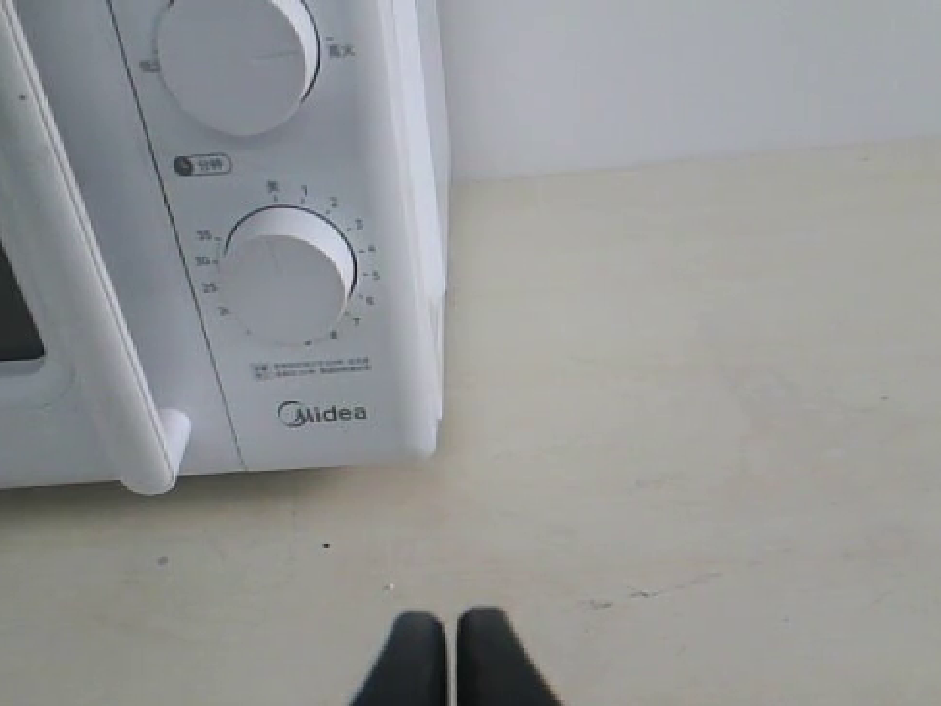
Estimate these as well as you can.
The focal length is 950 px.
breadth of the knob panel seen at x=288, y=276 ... 4.7 cm
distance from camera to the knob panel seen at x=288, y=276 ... 32.7 cm
